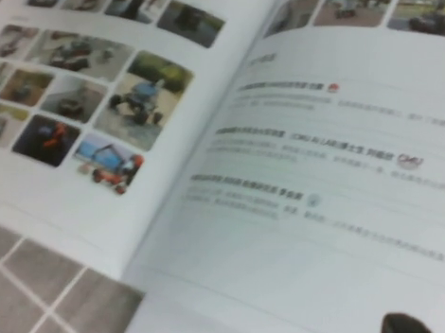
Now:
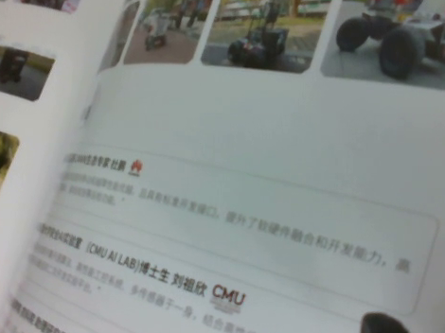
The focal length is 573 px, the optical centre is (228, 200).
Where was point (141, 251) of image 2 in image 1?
[340, 136]
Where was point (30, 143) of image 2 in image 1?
[207, 74]
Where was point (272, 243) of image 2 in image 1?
[443, 132]
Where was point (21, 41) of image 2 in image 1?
[198, 2]
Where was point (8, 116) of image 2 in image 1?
[187, 54]
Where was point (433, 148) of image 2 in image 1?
out of view
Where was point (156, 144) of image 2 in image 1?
[348, 73]
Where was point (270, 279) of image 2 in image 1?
[443, 151]
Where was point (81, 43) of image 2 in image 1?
[252, 11]
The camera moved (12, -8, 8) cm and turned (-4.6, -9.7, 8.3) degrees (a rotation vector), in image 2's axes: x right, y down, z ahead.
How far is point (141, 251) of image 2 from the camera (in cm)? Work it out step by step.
Match in image 1: (340, 136)
Lens distortion: small
With the camera's turn undone = (340, 136) rotated by (4.6, 9.7, -8.3) degrees = (432, 61)
Disparity in x = 432 - 141 = 291 px
Pixels from centre = 432 - 228 = 204 px
Depth = (focal length * move right - pixels from centre * move ahead) / disparity = (573 * 12 - 204 * 8) / 291 = (6876 - 1632) / 291 = 5244 / 291 = 18.0 cm
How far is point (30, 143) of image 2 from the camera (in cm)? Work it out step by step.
Match in image 1: (207, 74)
Lens distortion: small
With the camera's turn undone = (207, 74) rotated by (4.6, 9.7, -8.3) degrees = (283, 21)
Disparity in x = 283 - 30 = 253 px
Pixels from centre = 283 - 228 = 55 px
Depth = (focal length * move right - pixels from centre * move ahead) / disparity = (573 * 12 - 55 * 8) / 253 = (6876 - 440) / 253 = 6436 / 253 = 25.4 cm
